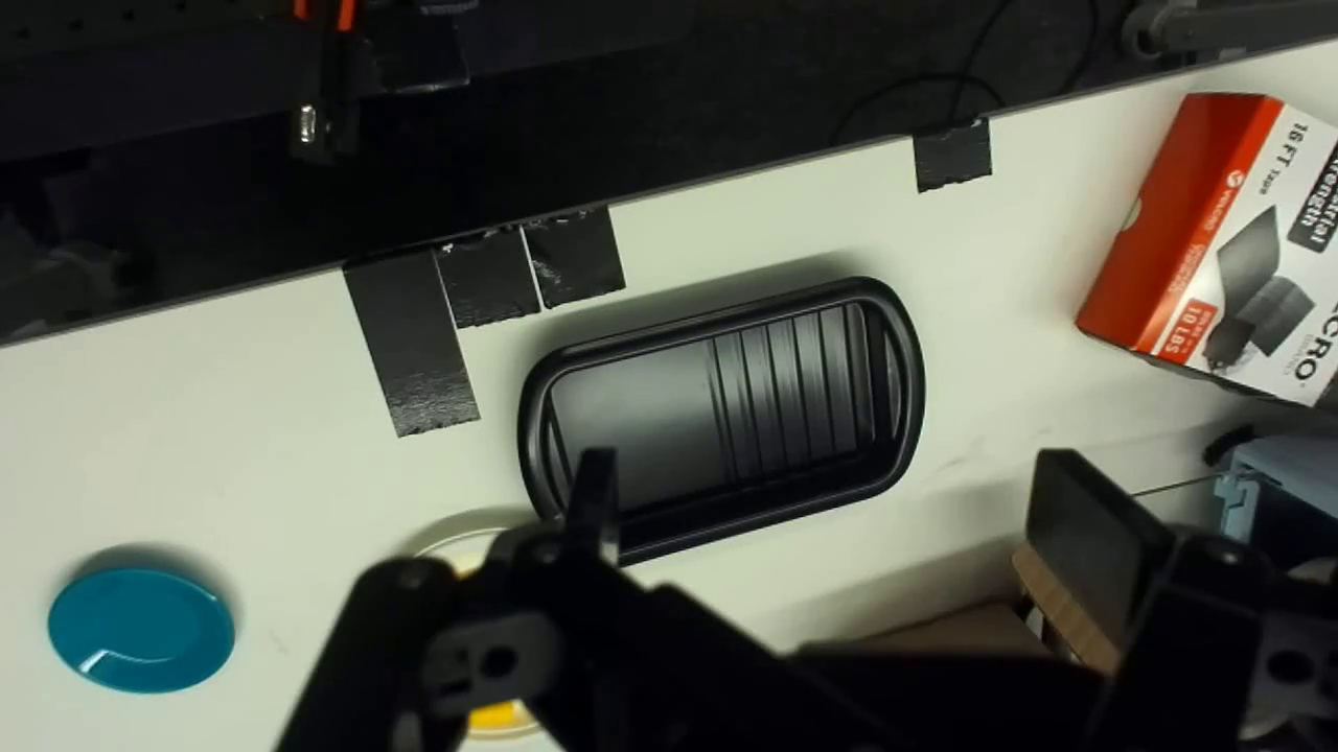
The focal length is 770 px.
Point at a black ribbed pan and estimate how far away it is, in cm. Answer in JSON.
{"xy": [670, 419], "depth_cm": 48.5}
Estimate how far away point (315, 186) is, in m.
1.000
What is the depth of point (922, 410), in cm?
49.7
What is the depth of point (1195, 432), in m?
0.587
